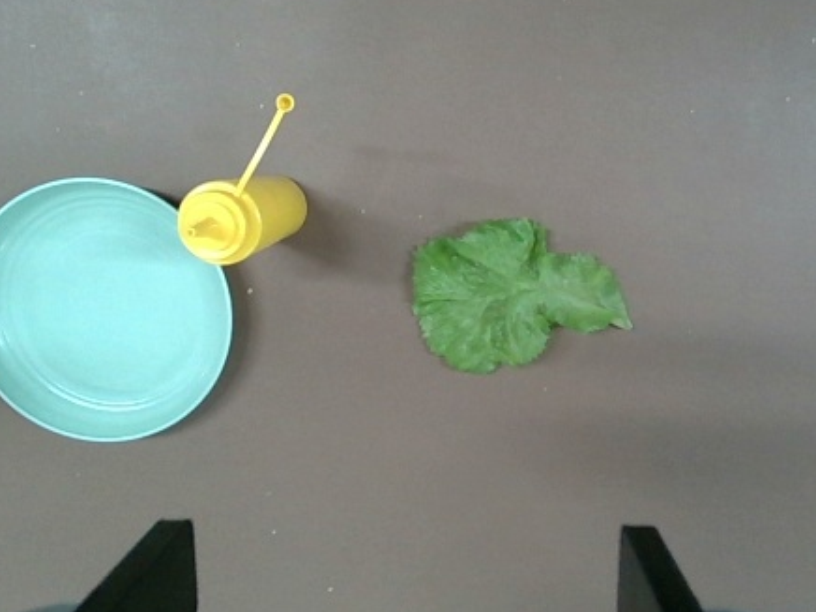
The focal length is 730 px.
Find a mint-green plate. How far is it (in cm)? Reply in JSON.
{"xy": [92, 307], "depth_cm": 54.8}
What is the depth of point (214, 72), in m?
0.53
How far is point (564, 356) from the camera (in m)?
0.57
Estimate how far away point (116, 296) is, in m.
0.55
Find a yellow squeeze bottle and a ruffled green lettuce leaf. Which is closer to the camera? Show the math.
Yellow squeeze bottle: pixel (242, 218), depth: about 39.6 cm
Ruffled green lettuce leaf: pixel (513, 292), depth: about 54.9 cm
Depths: 39.6 < 54.9
Closer to the camera: yellow squeeze bottle
